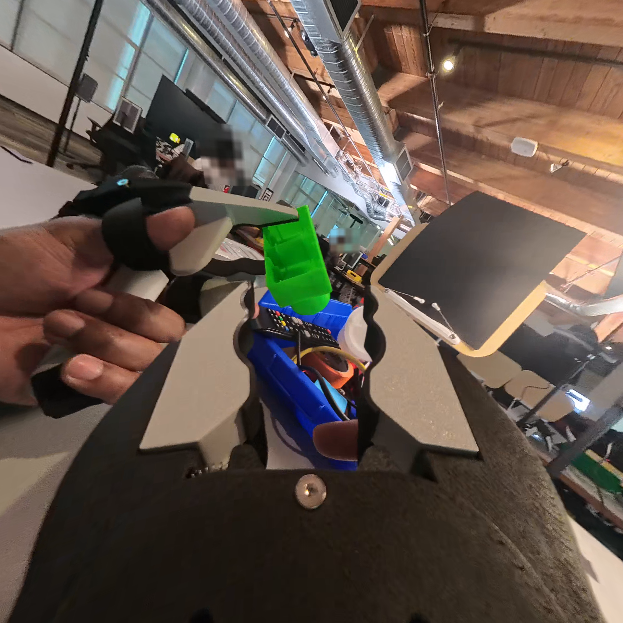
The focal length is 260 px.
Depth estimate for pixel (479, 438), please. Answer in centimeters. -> Maybe 6.4 centimeters.
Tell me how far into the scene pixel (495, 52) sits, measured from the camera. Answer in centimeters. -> 259.4 centimeters, roughly.
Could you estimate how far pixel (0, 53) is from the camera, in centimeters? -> Around 357.7 centimeters.
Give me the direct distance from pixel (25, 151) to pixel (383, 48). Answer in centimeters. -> Roughly 435.7 centimeters in a straight line.
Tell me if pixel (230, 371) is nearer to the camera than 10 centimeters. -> Yes
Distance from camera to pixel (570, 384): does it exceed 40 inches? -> Yes
